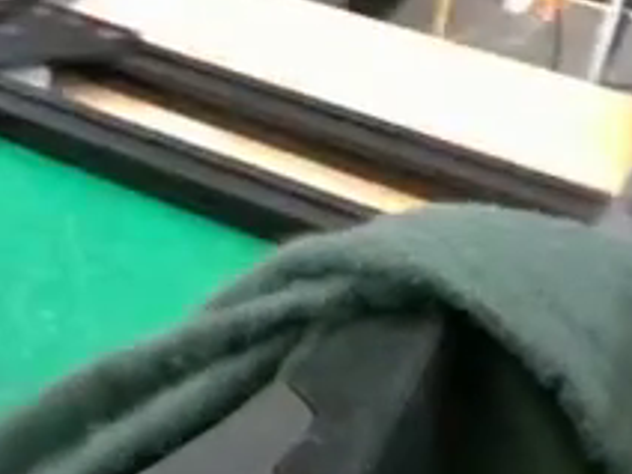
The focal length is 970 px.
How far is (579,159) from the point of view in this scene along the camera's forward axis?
0.420 m

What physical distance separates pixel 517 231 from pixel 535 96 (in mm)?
381

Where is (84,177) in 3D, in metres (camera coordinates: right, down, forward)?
(-0.094, -0.026, 0.422)

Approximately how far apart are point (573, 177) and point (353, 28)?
0.535ft

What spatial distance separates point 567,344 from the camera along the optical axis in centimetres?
8.9

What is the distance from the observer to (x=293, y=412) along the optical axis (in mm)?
73

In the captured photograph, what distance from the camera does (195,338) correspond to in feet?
0.308

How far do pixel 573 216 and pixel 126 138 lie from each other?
0.190 meters

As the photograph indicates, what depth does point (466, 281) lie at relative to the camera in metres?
0.089

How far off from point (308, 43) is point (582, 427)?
0.432 meters

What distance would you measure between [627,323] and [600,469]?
0.015 meters

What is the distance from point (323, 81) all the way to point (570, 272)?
0.385 metres

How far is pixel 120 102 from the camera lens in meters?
0.460

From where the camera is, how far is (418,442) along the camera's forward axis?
0.074m

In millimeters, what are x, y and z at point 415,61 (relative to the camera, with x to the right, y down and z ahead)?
(52, -90, 486)

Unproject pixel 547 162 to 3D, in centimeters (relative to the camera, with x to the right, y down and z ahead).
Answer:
(10.3, -3.3, 41.9)

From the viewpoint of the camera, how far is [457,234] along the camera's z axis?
0.094 m

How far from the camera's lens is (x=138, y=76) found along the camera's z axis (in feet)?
1.543
